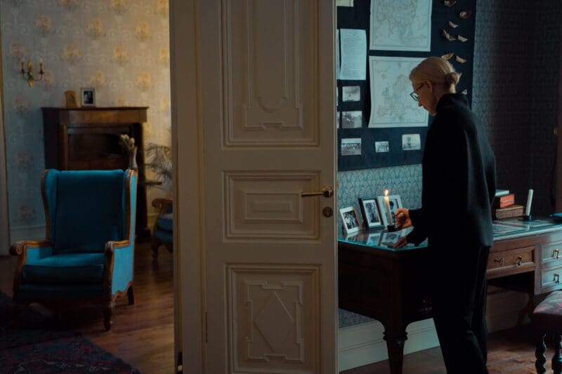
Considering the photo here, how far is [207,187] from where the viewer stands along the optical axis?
3.36 m

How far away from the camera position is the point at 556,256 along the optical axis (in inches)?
157

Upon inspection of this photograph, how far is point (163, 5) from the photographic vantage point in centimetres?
836

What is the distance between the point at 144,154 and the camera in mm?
8180

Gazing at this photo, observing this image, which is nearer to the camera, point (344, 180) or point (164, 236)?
point (344, 180)

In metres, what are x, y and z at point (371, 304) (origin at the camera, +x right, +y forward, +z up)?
(0.45, 3.55, -0.58)

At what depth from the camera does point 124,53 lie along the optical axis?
26.8ft

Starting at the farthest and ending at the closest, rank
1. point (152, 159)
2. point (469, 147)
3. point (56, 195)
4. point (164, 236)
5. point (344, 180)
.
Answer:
point (152, 159) > point (164, 236) > point (56, 195) > point (344, 180) > point (469, 147)

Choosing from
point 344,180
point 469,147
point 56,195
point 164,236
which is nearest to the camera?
point 469,147

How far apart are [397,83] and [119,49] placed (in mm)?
4835

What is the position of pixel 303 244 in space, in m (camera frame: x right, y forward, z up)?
(0.10, 3.34, -0.27)

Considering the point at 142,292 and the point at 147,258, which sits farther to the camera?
the point at 147,258

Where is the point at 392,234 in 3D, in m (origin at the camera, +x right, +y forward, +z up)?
(0.59, 3.79, -0.25)

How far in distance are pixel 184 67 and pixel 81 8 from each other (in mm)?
4973

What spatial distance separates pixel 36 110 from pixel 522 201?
516 cm

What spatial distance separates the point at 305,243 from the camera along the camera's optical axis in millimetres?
3336

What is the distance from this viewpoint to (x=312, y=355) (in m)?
3.41

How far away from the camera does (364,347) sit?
4.14 m

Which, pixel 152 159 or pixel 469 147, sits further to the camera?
pixel 152 159

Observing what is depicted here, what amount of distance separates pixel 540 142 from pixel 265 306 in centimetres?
251

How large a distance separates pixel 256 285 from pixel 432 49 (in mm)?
1847

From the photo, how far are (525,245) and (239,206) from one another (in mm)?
1576

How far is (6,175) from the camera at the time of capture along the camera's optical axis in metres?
7.59
